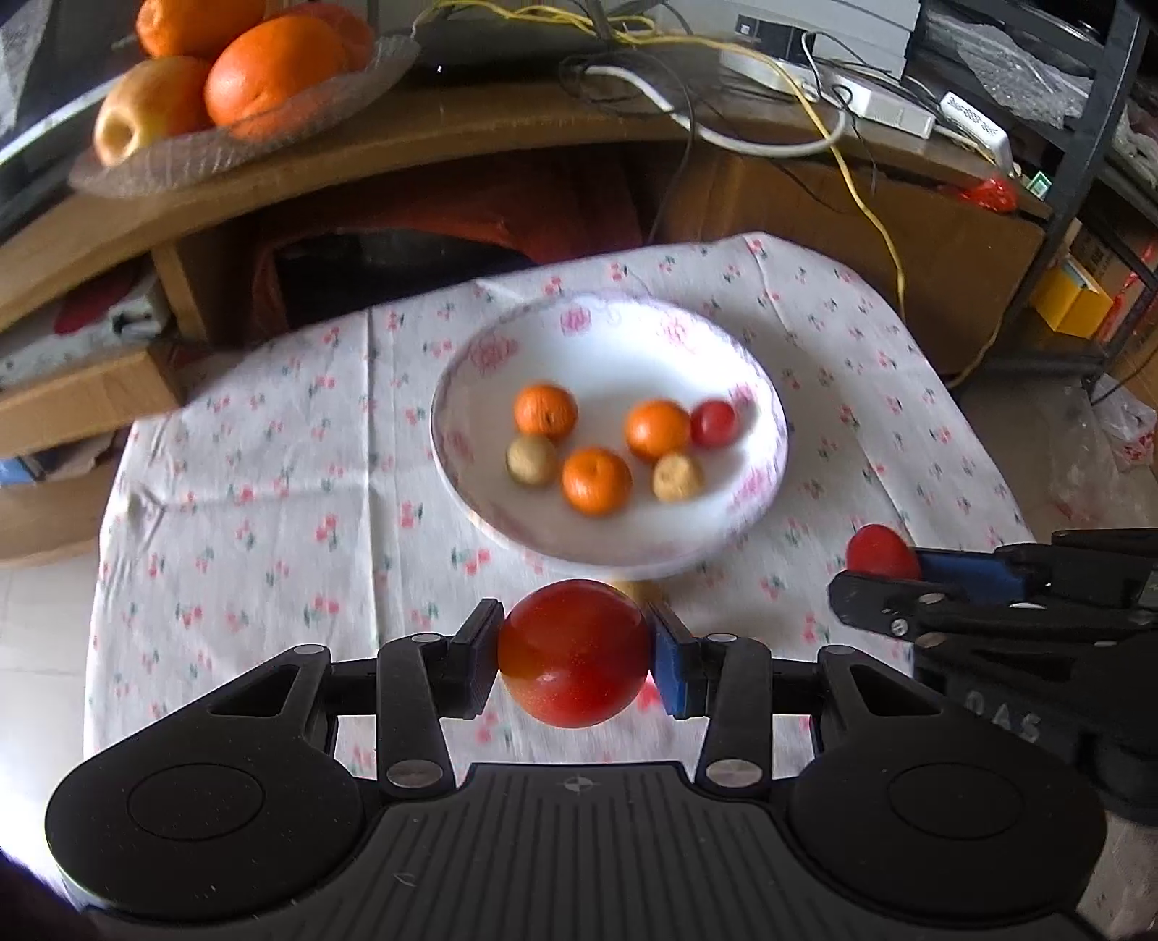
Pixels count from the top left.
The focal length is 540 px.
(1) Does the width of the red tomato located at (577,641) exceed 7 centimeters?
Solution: No.
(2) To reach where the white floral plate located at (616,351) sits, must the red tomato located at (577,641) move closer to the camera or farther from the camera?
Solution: Farther.
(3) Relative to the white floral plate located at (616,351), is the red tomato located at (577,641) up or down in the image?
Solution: Down.
